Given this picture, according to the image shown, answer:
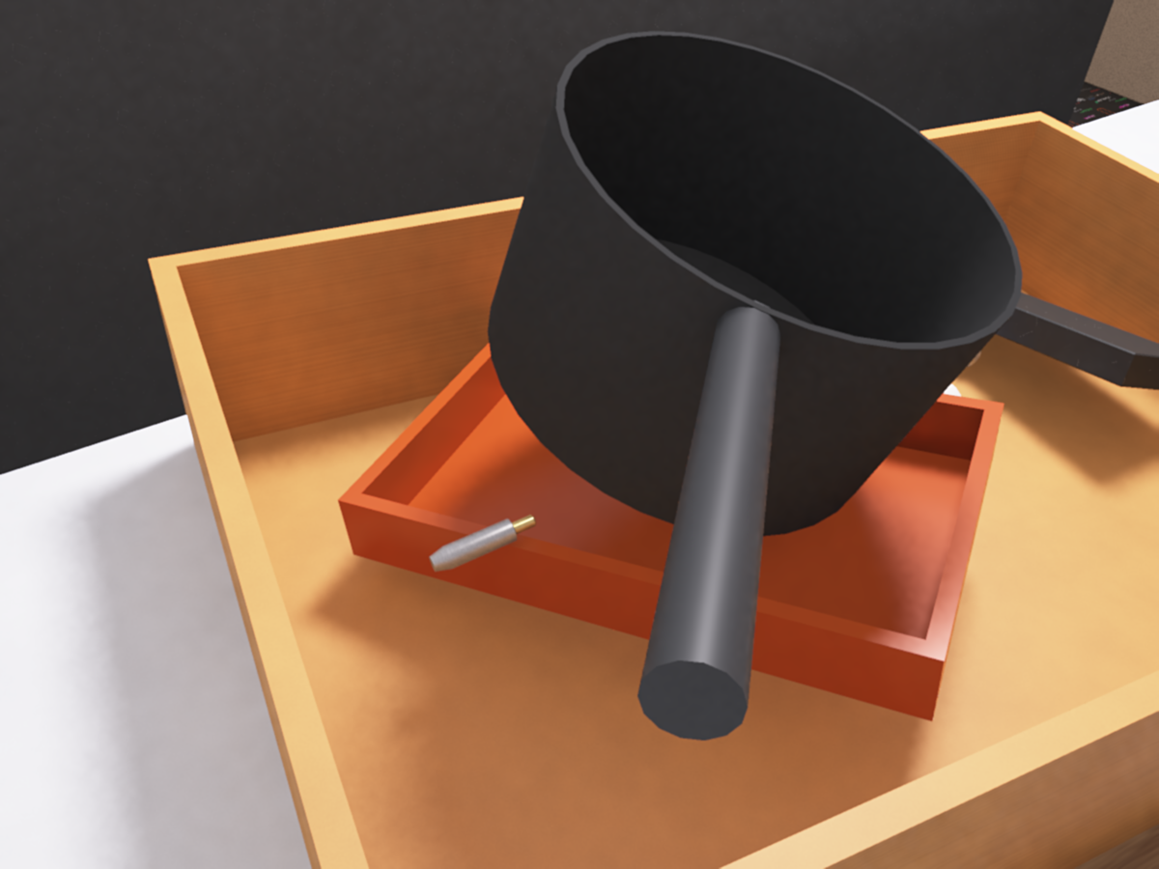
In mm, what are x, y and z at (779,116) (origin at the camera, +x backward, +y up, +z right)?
(-493, 153, 97)

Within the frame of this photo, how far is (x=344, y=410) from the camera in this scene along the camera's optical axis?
0.606m

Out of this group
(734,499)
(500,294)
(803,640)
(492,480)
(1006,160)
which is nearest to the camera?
(734,499)

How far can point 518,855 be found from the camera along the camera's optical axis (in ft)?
1.325

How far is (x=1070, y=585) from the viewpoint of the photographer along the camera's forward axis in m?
0.532

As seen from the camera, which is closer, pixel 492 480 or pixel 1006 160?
pixel 492 480

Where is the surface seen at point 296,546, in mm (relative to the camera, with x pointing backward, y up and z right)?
(-525, -58, -146)

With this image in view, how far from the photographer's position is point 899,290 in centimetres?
49.0

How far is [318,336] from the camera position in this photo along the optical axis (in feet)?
1.863

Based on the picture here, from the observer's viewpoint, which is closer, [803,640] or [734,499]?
[734,499]

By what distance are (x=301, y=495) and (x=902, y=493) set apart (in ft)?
1.027

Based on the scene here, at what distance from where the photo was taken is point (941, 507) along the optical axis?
489 mm

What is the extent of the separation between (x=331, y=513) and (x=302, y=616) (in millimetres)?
71

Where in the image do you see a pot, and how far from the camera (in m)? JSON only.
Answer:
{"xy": [645, 322], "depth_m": 0.359}

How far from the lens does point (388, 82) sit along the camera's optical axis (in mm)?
813

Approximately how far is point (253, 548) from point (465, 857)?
14.9cm

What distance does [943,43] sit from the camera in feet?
3.911

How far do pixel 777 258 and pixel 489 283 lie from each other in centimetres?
16.7
